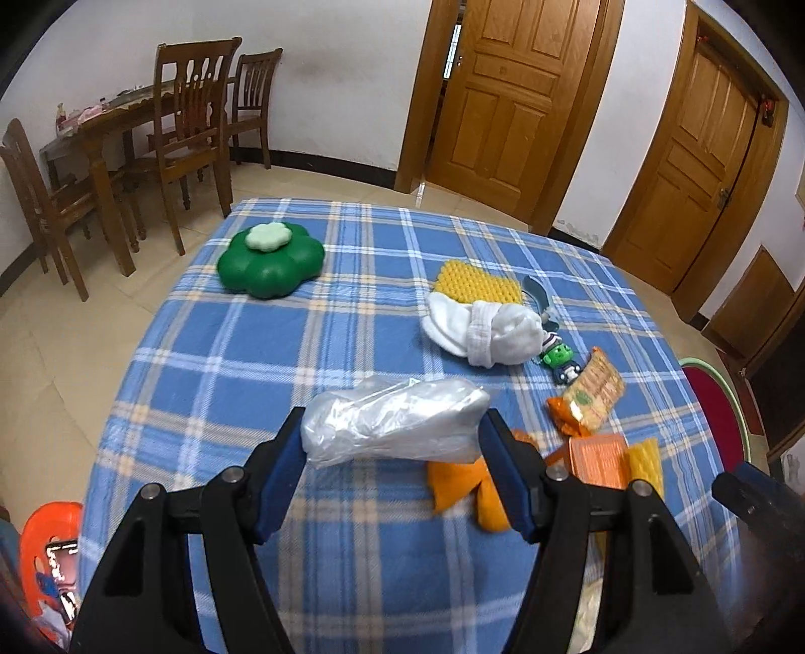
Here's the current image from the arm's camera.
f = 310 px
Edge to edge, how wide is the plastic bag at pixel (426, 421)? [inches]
1.2 in
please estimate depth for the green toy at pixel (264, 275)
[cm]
Close to 22.1 cm.
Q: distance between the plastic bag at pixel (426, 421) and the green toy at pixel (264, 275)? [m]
Close to 0.178 m.
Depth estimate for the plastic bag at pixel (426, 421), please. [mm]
It's about 108 mm away.
